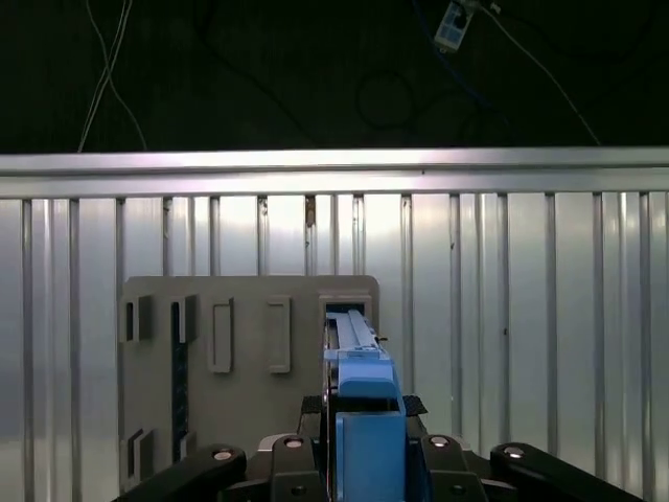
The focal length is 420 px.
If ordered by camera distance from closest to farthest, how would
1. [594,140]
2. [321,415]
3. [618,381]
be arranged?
[321,415] → [618,381] → [594,140]

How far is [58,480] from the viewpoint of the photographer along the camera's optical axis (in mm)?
345

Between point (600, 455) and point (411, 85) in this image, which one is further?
point (411, 85)

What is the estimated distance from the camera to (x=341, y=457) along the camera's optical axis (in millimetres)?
120

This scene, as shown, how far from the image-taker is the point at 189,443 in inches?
12.74

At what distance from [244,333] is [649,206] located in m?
0.351

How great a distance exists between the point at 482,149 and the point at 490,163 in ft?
0.046

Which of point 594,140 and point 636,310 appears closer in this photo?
point 636,310

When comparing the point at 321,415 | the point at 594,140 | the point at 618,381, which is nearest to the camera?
the point at 321,415

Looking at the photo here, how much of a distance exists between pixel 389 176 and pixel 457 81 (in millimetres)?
979

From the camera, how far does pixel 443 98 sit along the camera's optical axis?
1.171 meters

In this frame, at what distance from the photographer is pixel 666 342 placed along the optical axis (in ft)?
1.114

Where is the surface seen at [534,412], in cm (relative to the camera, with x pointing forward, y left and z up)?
(34.0, -16.8, -13.0)

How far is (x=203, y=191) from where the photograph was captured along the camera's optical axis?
0.346 m

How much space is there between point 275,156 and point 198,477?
28.2cm

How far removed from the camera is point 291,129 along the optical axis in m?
1.176

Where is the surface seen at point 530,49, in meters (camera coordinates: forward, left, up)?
(1.169, -0.565, 0.586)

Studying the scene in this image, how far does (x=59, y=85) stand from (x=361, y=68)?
0.879 metres

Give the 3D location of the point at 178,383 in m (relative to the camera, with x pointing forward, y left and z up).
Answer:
(0.319, 0.119, -0.099)

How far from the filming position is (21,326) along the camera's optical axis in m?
0.346

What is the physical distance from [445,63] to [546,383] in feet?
3.494

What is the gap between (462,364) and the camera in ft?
1.127
